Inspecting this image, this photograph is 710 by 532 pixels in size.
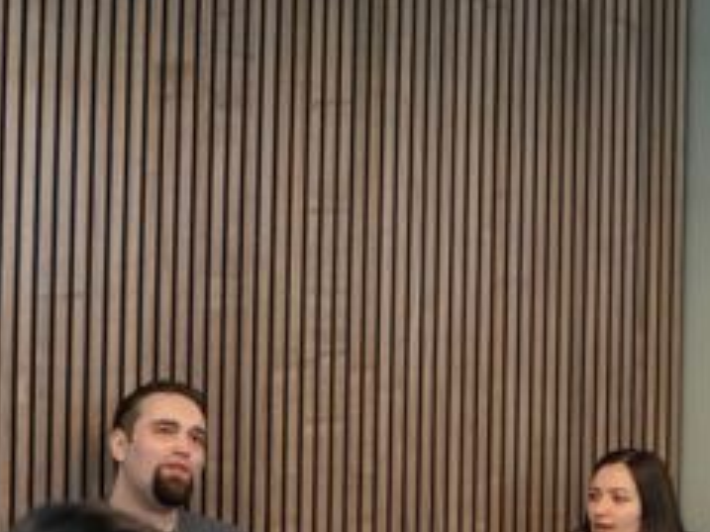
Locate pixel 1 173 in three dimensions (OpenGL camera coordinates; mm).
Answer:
(-886, 228, -4626)

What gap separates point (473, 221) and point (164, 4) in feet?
3.62

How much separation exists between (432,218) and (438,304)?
256mm

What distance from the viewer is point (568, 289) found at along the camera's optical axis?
5.38 meters

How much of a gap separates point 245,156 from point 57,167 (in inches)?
20.2

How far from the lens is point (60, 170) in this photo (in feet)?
15.4

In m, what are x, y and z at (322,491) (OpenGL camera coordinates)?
(-0.09, -0.64, -4.96)

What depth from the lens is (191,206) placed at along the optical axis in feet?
15.8

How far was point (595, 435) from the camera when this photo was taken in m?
5.39

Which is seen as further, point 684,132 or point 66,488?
point 684,132

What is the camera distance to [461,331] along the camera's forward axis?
17.1 ft

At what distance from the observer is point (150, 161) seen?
479 centimetres

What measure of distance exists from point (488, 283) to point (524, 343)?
0.72 feet

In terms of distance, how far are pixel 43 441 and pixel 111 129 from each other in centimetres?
84

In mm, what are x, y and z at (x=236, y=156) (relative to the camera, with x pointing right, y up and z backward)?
(-317, 298, -4883)

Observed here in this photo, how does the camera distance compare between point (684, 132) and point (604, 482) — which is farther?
point (684, 132)

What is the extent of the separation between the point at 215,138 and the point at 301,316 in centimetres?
55

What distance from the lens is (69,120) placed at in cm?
471

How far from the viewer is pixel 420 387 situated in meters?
5.12

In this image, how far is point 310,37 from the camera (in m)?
5.02
